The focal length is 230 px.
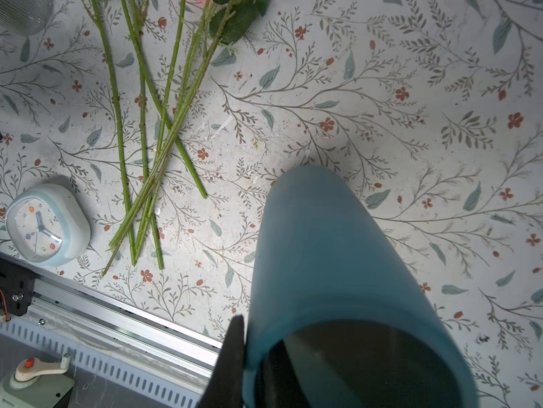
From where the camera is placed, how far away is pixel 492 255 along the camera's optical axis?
0.995 ft

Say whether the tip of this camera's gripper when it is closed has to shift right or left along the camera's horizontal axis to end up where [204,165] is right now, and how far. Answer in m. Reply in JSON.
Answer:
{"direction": "left", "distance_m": 0.082}

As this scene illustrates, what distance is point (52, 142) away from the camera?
0.298 meters

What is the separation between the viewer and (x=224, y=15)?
223 mm

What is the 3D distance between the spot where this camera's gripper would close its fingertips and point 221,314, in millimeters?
260

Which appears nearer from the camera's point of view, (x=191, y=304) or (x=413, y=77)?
(x=413, y=77)

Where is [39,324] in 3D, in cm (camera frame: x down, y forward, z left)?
(17.9, 33.7, 36.8)

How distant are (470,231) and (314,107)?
0.239 meters

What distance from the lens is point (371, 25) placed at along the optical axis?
26.9 centimetres

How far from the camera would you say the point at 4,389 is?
29.7 cm

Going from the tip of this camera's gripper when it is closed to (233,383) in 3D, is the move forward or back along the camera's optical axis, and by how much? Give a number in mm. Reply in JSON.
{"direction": "back", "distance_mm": 35}

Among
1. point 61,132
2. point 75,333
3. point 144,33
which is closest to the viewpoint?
point 144,33

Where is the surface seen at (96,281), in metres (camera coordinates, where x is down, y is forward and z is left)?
(0.109, 0.326, 0.263)

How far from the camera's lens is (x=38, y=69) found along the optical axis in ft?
0.932

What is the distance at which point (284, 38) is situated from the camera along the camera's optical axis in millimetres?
273

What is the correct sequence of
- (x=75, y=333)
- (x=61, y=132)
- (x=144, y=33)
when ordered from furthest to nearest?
(x=75, y=333) → (x=61, y=132) → (x=144, y=33)

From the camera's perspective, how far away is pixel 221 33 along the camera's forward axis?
23.2cm

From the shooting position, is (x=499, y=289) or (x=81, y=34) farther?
(x=499, y=289)

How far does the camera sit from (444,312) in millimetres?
316

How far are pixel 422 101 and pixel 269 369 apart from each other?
318 millimetres

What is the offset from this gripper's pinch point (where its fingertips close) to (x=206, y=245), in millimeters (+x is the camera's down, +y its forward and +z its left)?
(6, 219, 84)

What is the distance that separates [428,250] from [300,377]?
0.855 feet

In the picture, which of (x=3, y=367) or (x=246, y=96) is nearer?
(x=246, y=96)

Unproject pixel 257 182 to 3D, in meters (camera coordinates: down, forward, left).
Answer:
(-0.026, 0.299, 0.021)

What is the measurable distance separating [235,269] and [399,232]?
220 mm

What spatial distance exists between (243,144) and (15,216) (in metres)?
0.325

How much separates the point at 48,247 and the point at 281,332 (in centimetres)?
38.1
